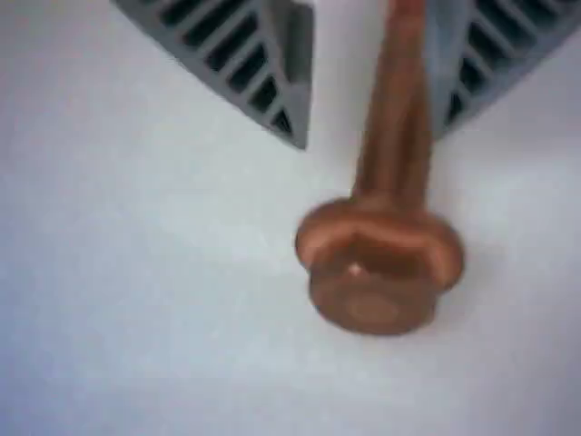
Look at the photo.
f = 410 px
| less depth (the point at <225, 109> vs the point at <570, 20>) | The point at <570, 20> |
| less depth (the point at <280, 143> vs the point at <517, 28>) | The point at <517, 28> |
| less depth (the point at <463, 289> vs the point at <536, 38>) | The point at <536, 38> |
| the point at <556, 18> camera range | 58 mm |
